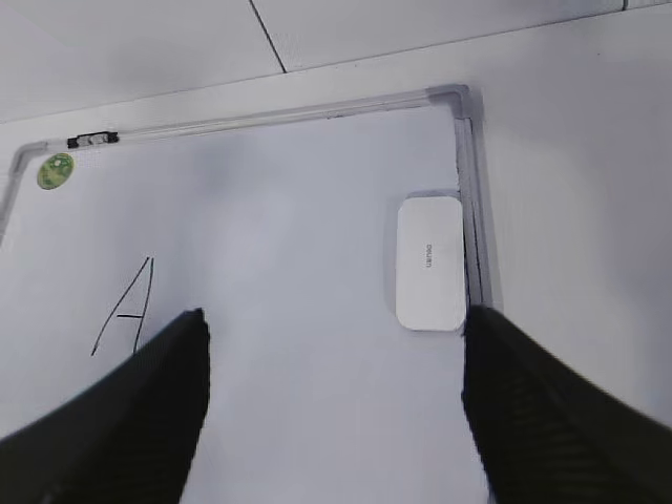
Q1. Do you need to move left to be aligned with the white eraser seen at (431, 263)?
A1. No.

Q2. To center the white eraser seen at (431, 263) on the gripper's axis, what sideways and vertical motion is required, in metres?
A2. Right: 0.095 metres, then down: 0.147 metres.

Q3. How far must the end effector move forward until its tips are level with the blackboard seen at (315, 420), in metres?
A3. About 0.258 metres.

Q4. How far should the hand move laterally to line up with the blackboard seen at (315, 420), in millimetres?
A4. Left: 12 millimetres.

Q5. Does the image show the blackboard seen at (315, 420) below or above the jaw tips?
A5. Below.

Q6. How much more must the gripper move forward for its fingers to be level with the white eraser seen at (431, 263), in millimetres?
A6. About 317 millimetres.

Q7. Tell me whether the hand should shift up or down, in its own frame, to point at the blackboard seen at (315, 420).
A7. Down.

